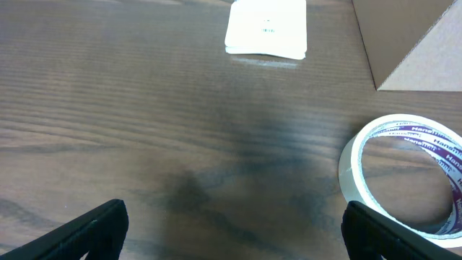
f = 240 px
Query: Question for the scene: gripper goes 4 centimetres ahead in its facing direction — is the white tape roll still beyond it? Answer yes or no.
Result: yes
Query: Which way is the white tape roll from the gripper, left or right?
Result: right
